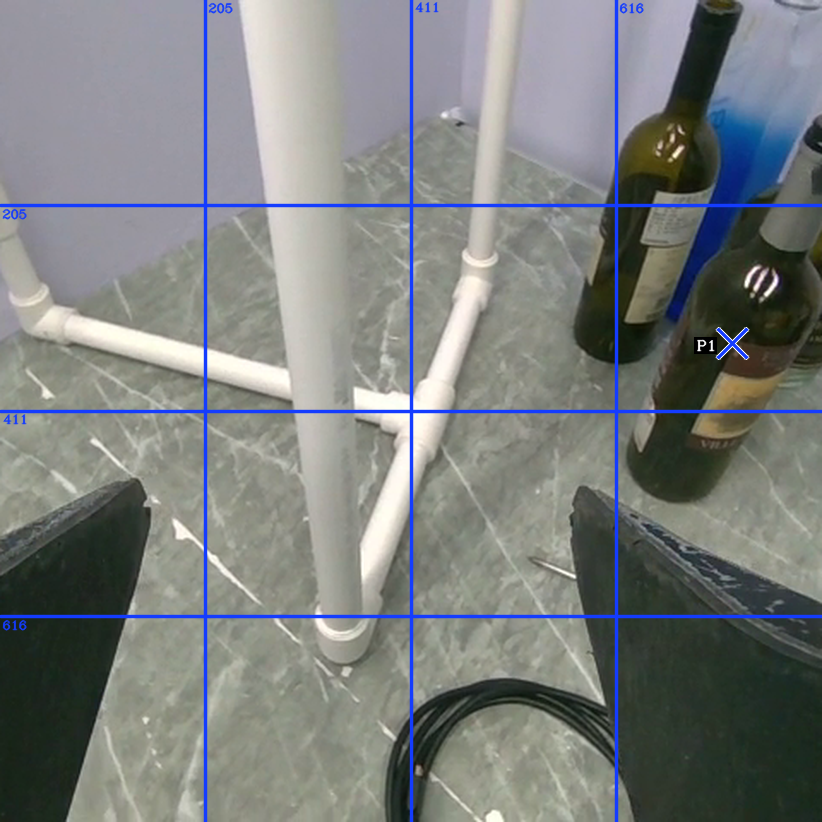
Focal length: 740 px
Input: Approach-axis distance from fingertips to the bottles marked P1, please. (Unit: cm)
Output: 24 centimetres
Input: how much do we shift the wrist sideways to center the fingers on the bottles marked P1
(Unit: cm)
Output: right by 21 centimetres
